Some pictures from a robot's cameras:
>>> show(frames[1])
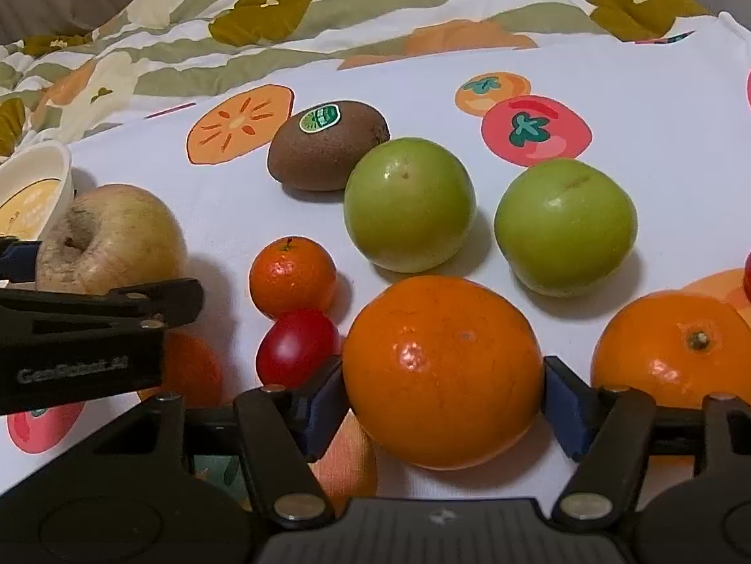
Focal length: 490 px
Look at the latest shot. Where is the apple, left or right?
right
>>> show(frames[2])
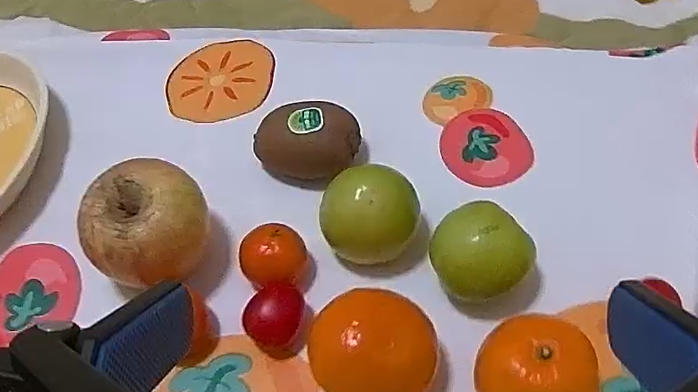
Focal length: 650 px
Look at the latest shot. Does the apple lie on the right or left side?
left
